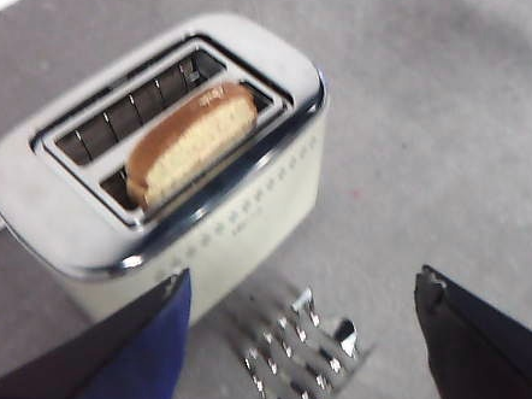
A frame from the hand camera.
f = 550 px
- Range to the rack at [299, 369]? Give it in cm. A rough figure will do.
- approx. 49 cm
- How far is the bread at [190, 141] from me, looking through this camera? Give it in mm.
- approx. 360 mm
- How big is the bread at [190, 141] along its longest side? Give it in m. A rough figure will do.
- approx. 0.10 m
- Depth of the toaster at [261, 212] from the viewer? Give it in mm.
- approx. 446 mm
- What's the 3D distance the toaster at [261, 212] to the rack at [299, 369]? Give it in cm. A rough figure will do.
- approx. 15 cm
